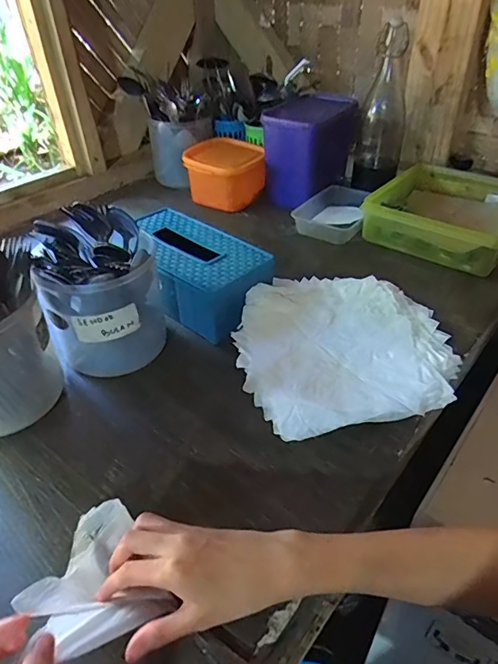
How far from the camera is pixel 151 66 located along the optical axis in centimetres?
103.3

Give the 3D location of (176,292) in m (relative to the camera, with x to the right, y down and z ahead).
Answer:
(-0.096, -0.052, 0.609)

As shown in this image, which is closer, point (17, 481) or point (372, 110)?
point (17, 481)

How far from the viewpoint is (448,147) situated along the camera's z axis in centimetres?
93.2

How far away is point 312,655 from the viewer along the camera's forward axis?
0.890m

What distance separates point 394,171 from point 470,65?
0.210 m

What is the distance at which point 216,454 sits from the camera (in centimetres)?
47.8

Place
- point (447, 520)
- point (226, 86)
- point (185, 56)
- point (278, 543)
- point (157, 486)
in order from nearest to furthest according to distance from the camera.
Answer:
point (278, 543)
point (157, 486)
point (447, 520)
point (226, 86)
point (185, 56)

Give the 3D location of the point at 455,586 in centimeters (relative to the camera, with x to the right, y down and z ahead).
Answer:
(14.9, 18.4, 33.2)

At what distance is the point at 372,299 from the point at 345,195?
15.59 inches

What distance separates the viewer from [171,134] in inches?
37.31

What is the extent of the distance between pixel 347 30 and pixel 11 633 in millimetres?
1129

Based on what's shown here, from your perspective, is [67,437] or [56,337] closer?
[67,437]

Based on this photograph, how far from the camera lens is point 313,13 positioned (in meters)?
0.958

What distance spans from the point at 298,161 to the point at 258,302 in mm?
401

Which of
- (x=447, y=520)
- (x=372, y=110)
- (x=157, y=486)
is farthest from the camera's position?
(x=372, y=110)

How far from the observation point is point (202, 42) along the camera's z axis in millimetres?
1134

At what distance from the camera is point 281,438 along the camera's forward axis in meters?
0.464

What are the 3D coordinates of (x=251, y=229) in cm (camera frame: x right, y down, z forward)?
(0.5, -19.5, 87.8)

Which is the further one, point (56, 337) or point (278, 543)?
point (56, 337)

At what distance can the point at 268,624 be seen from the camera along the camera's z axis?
356mm

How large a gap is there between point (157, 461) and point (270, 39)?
98.9 cm

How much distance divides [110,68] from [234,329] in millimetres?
780
